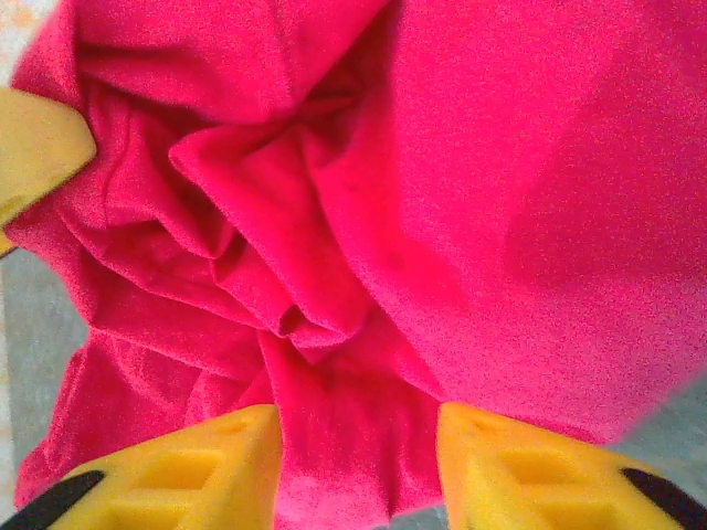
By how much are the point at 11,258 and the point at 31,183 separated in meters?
0.551

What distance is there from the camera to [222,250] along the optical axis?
0.153m

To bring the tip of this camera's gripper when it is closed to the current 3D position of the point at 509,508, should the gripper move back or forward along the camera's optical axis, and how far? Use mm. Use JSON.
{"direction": "back", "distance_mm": 38}

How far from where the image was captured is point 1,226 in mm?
122

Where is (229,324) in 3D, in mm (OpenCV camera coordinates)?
(-55, 27, 186)

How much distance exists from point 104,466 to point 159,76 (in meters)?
0.105

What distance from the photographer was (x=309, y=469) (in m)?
0.166

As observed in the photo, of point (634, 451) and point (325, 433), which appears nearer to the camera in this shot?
point (634, 451)

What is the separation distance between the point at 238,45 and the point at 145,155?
0.046m

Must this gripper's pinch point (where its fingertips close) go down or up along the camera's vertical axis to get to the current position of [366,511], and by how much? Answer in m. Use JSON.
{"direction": "down", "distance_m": 0.068}

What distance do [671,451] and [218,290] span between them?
163 mm

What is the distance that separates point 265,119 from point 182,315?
3.47 inches

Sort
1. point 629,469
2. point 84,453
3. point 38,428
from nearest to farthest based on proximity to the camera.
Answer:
point 629,469
point 84,453
point 38,428

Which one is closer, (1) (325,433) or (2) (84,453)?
(1) (325,433)

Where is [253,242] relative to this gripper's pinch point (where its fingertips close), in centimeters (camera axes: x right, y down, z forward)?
(-3.4, -4.1, 4.5)

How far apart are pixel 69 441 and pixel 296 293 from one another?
9.65 inches

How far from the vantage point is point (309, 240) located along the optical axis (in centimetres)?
14.7

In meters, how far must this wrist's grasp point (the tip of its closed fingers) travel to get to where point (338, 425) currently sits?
0.089

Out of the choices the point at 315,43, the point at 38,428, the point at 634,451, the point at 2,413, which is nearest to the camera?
the point at 315,43

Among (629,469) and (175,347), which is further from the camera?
(175,347)

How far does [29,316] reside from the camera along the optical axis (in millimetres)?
494

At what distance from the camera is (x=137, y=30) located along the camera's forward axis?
4.59 inches

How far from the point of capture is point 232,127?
0.137 metres

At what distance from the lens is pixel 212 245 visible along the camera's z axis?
15.2 centimetres

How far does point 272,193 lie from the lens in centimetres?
14.2

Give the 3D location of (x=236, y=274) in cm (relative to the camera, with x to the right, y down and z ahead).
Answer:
(-4.4, 0.5, 15.8)

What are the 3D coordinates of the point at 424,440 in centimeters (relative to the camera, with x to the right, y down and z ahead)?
(2.7, 7.2, 17.5)
